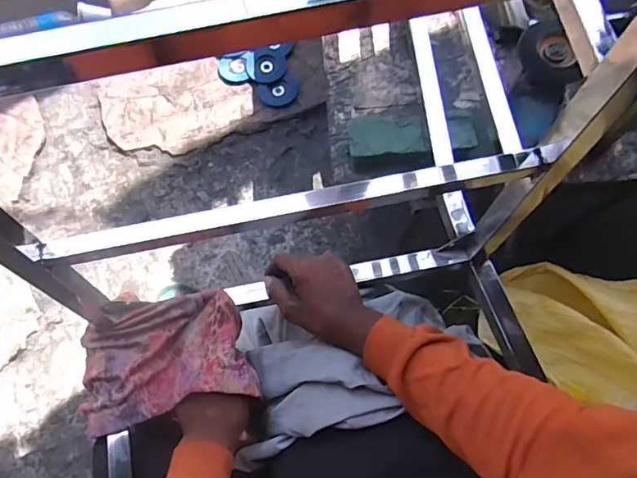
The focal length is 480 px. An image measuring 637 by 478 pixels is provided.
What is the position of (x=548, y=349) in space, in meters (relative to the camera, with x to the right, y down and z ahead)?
(0.339, 0.167, 0.761)

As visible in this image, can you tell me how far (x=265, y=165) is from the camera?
1.171 metres

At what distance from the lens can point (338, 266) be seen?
0.560 meters

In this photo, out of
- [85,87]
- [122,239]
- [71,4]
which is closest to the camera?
[122,239]

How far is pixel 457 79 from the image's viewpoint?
79.2cm

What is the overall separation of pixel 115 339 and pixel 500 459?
1.357 feet

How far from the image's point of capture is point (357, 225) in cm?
111.4

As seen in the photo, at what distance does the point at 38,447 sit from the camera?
3.081 ft

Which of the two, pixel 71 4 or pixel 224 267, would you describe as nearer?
pixel 224 267

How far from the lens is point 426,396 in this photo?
1.550 ft

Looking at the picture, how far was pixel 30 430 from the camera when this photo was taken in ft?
3.107

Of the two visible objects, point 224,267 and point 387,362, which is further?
point 224,267

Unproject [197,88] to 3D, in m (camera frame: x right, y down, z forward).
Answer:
(-0.310, -0.379, 1.207)

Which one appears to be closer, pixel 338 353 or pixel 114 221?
pixel 338 353

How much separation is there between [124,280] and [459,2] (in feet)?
2.830

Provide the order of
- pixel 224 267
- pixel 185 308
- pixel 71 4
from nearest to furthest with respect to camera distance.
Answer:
pixel 185 308 < pixel 224 267 < pixel 71 4

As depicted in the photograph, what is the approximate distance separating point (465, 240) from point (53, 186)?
38.87 inches

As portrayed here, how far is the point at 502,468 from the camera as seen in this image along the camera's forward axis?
0.433m

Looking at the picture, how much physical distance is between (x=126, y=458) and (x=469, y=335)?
0.405 metres

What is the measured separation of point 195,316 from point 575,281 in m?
0.599

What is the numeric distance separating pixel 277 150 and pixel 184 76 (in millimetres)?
314

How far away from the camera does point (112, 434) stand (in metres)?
0.508

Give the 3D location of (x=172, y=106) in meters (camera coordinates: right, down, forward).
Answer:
(-0.371, -0.331, 1.189)
